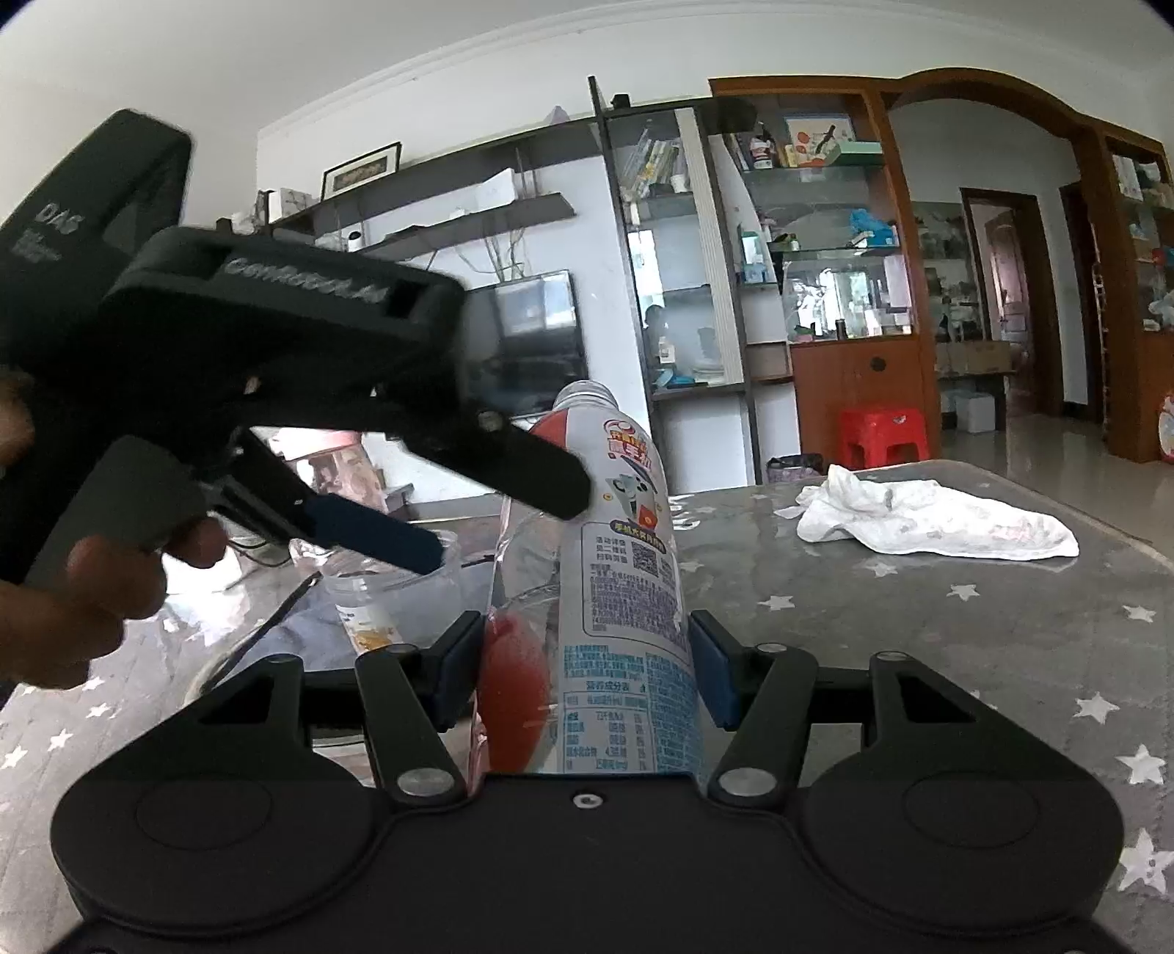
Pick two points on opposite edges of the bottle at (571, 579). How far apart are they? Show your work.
Physical size ≈ 4.3 cm
Edge pixels: (493, 582), (678, 576)
Apparent size = √((678 - 493)² + (582 - 576)²) = 185 px
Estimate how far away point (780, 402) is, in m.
2.30
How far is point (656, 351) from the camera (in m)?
2.10
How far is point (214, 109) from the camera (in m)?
1.77
